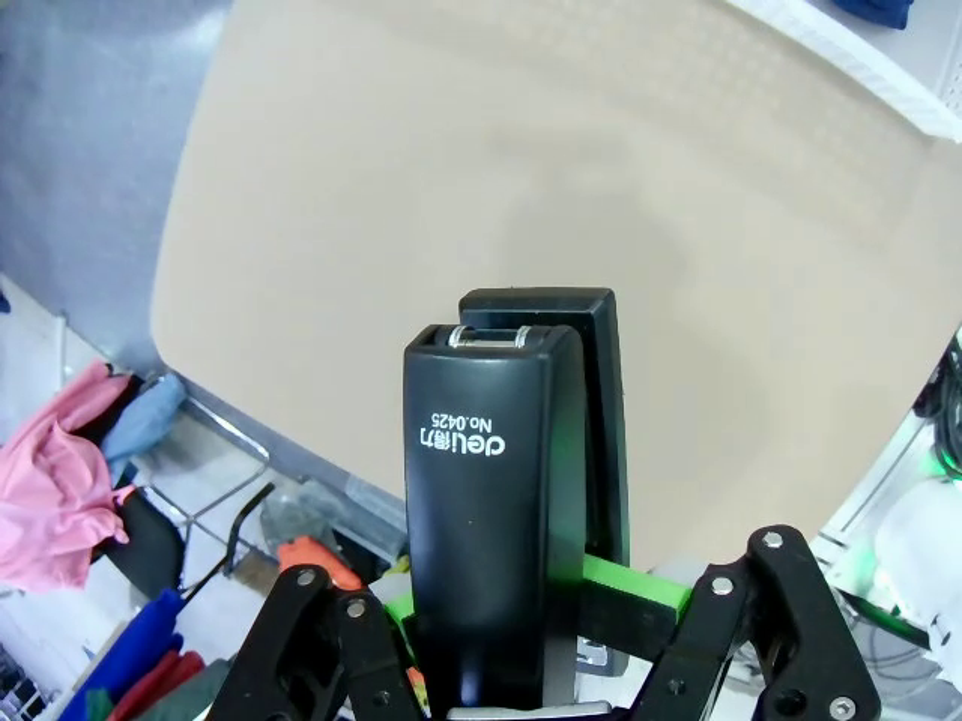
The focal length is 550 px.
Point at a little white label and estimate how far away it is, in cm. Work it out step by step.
Location: (456, 434)
Opposite edges: (420, 430), (502, 438)
Span in pixels = sqrt((502 - 420)**2 + (438 - 430)**2) = 82 px
Actual span ~ 1.4 cm
Distance from the camera = focal length * actual span / span in pixels = 550 * 1.4 / 82 = 9.4 cm
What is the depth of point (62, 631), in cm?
286.8
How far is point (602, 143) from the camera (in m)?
0.316
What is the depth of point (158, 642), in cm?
109.6
